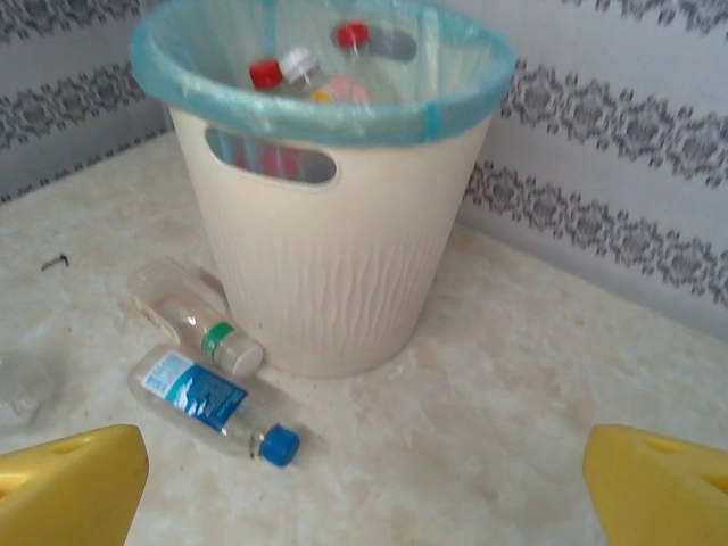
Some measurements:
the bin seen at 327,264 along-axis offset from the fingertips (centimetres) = 23.4
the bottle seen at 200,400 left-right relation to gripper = left
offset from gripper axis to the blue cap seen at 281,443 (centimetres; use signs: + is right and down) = (-6.8, 21.2)
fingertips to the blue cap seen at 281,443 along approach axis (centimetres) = 20.5
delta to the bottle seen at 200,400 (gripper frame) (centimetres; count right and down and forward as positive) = (-13.7, 18.3, 22.4)
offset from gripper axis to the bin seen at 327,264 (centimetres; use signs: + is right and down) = (-2.7, 6.3)
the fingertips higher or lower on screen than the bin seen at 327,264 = lower
